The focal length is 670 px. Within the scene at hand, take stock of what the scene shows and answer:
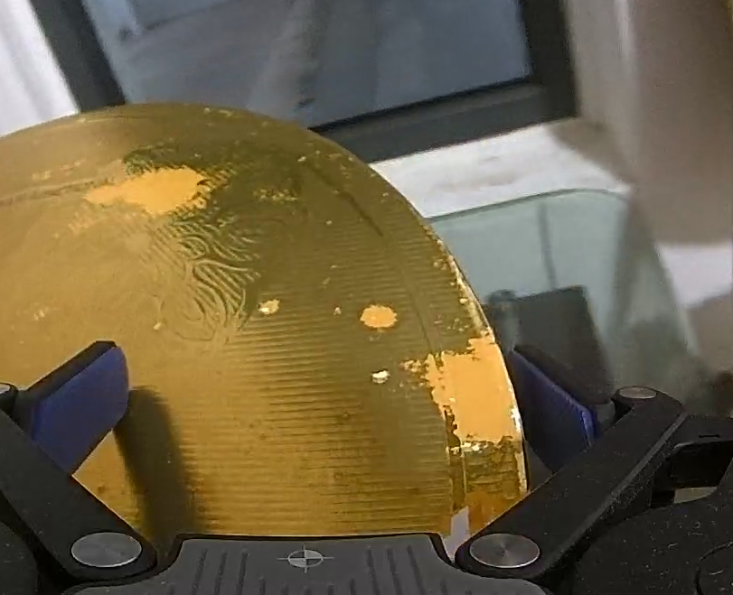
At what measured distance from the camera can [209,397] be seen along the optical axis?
0.433 ft

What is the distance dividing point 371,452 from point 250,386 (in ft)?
0.096

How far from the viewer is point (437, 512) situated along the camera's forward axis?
0.106 m

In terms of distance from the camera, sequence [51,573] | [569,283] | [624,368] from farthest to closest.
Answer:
[569,283] > [624,368] > [51,573]

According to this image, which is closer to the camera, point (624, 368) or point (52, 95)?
point (624, 368)

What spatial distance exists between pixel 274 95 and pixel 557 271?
1.061ft

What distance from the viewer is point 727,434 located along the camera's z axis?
0.274ft

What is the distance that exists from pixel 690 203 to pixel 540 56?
19.2 cm

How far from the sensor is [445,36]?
1.941ft

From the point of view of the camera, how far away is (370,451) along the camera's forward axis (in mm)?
116

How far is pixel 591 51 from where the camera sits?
1.684 feet

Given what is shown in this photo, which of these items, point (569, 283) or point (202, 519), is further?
point (569, 283)

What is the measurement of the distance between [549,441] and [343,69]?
0.564 metres

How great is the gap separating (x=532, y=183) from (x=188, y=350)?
0.502 meters

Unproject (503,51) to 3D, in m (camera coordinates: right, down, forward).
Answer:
(0.132, -0.228, 0.596)

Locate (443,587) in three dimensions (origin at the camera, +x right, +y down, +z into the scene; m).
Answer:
(0.007, 0.027, 0.057)

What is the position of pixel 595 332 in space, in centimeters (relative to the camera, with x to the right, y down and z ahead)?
(16.4, 2.8, 46.8)

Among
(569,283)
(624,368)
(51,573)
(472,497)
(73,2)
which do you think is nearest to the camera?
(51,573)

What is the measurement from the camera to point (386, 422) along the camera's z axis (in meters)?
0.119

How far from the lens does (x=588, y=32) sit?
0.505 meters

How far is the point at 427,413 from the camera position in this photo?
0.383ft

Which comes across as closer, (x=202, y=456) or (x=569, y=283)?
(x=202, y=456)

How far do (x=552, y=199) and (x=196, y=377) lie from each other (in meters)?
0.480
